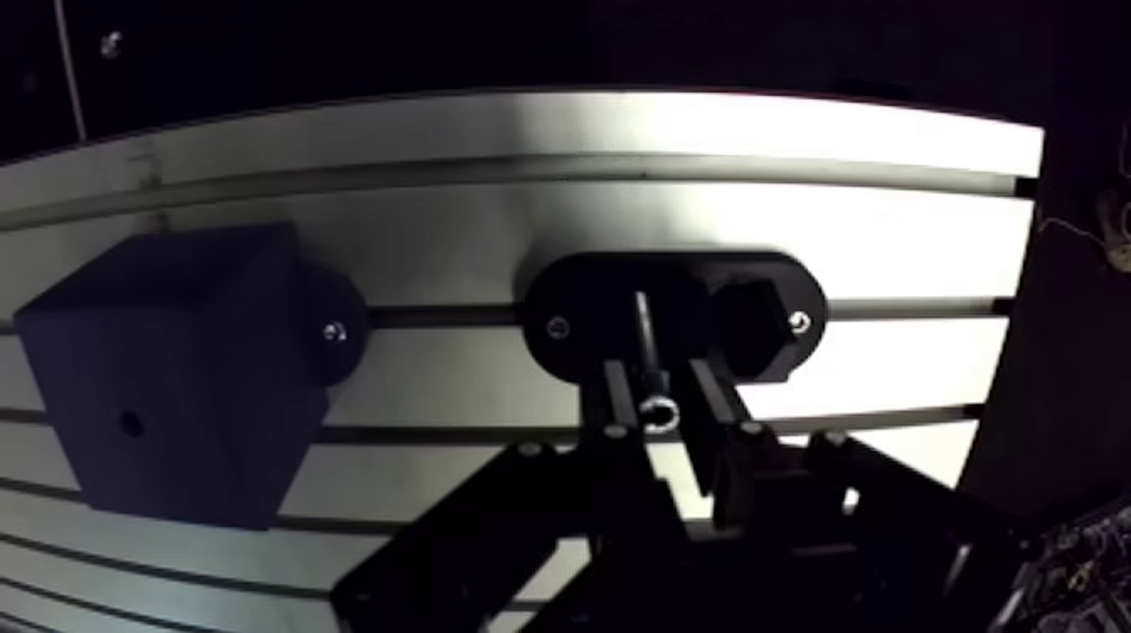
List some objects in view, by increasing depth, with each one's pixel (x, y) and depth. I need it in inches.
1. dark blue box: [172, 374]; 6.0 in
2. black plastic mount: [761, 313]; 7.6 in
3. black plastic mount: [332, 312]; 8.3 in

